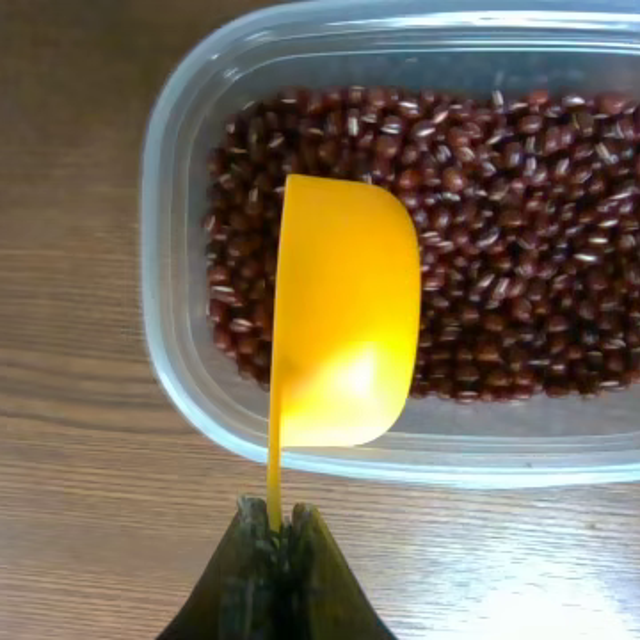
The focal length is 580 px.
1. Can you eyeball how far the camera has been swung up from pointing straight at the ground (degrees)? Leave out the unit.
5
